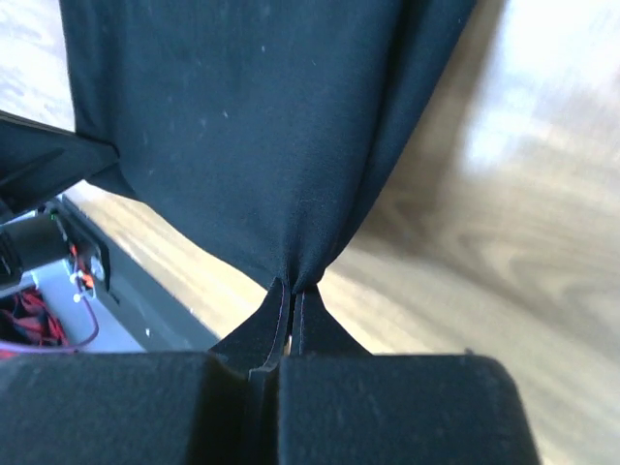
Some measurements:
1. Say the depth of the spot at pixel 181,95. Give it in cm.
~23.6 cm
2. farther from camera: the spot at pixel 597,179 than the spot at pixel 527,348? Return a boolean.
False
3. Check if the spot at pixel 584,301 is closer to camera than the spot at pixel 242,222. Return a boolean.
True
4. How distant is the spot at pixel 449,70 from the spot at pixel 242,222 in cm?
~14.4 cm
